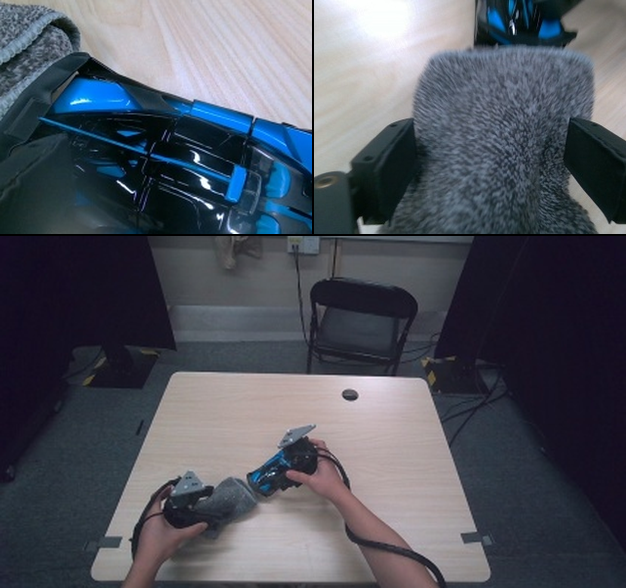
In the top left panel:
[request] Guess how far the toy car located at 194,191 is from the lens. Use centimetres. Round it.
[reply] 9
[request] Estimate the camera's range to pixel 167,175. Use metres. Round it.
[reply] 0.09
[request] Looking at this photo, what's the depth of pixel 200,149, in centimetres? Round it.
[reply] 9
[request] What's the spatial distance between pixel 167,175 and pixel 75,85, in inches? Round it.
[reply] 2
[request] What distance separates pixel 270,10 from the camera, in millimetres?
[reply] 171
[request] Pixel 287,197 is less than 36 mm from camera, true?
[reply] No.
